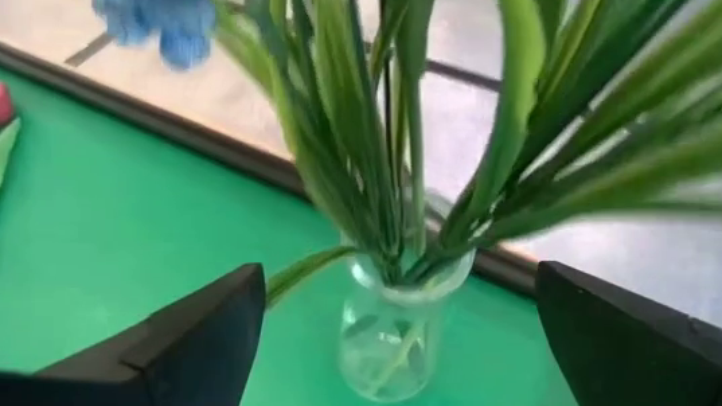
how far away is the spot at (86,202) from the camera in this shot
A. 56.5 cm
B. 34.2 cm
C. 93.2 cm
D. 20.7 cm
B
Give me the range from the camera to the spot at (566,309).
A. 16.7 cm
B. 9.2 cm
B
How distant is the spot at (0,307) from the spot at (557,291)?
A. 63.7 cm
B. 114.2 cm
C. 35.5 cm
C
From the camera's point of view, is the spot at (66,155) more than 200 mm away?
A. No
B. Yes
B
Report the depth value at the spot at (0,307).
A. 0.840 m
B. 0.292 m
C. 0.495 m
B
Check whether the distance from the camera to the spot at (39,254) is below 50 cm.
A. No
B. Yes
B
